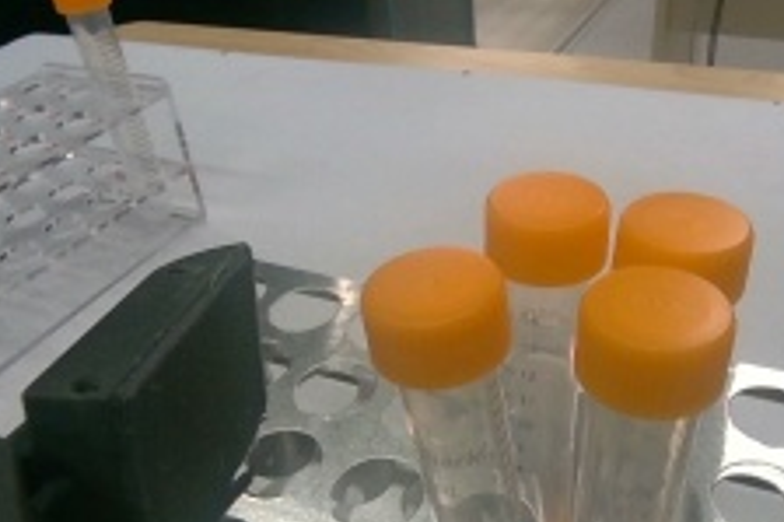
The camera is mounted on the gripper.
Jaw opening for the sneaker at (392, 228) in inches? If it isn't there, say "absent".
absent
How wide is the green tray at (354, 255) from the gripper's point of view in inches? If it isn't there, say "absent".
absent
